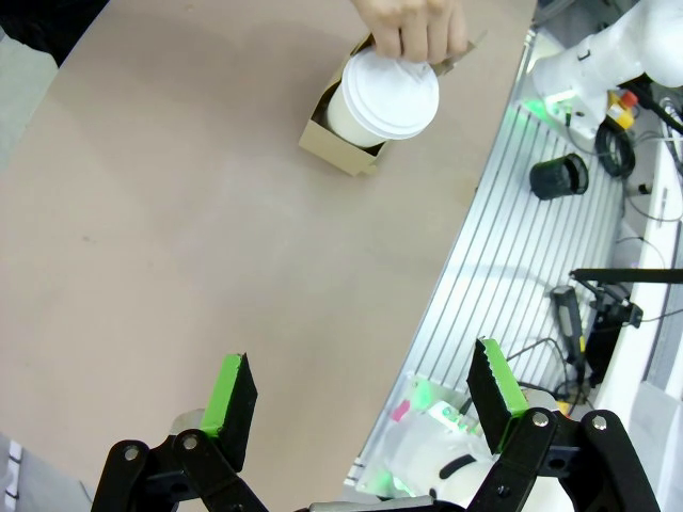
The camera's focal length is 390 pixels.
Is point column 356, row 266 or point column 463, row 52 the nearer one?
point column 463, row 52
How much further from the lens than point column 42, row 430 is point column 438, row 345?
11.3 in
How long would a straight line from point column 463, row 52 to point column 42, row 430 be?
26.5 in
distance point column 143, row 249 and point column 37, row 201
6.7 in
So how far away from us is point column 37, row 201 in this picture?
15.2 in
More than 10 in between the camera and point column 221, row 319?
yes
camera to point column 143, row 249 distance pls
16.7 in
